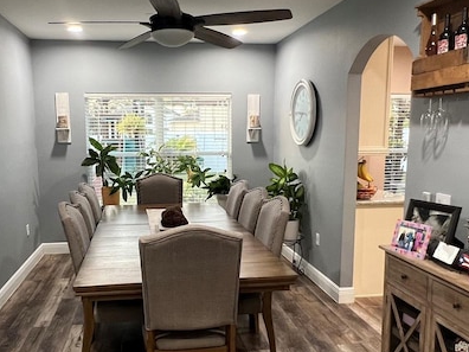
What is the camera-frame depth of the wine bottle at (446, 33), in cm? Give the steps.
Edges: (447, 13), (444, 53)
Physical size parallel to the image plane: about 21.3 cm
Size in the image = sqrt((447 - 444)^2 + (53 - 13)^2) = 40 px
Focal length: about 440 px
Distance from the camera = focal length * physical size / size in the image = 440 * 21.3 / 40 = 234.3 cm
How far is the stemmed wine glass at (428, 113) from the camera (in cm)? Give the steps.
Edges: (430, 97), (426, 132)
Physical size parallel to the image plane: about 21.5 cm
Size in the image = sqrt((430 - 426)^2 + (132 - 97)^2) = 35 px
Distance from the camera = focal length * physical size / size in the image = 440 * 21.5 / 35 = 270.3 cm
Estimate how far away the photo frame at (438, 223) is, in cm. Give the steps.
Edges: (404, 215), (457, 225)
Physical size parallel to the image plane: about 29.5 cm
Size in the image = sqrt((457 - 404)^2 + (225 - 215)^2) = 54 px
Distance from the camera = focal length * physical size / size in the image = 440 * 29.5 / 54 = 240.4 cm
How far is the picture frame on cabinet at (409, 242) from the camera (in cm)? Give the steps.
Edges: (393, 234), (429, 244)
Physical size parallel to the image plane: about 19.9 cm
Size in the image = sqrt((429 - 393)^2 + (244 - 234)^2) = 37 px
Distance from the camera = focal length * physical size / size in the image = 440 * 19.9 / 37 = 236.6 cm
